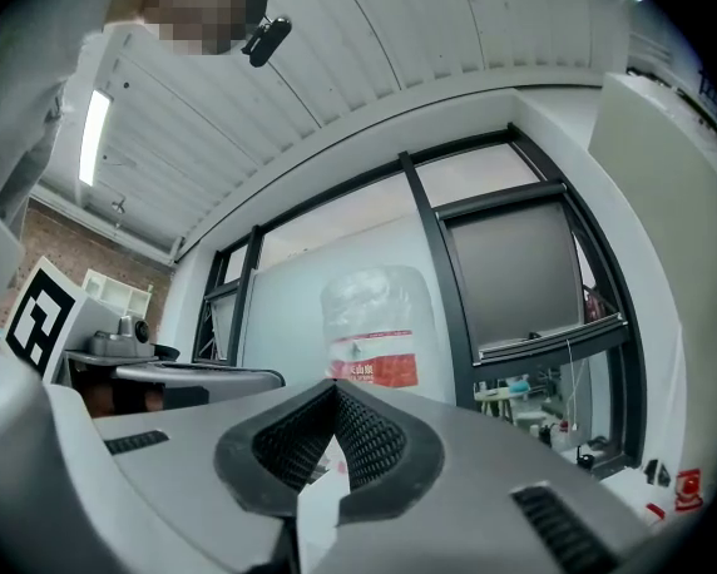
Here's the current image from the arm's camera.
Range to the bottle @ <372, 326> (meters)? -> 0.34 m
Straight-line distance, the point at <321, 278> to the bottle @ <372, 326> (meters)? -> 1.06 m
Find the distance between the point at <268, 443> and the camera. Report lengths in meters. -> 0.05 m
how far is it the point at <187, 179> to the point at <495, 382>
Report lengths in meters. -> 3.02 m
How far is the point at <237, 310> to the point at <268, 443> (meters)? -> 1.86 m
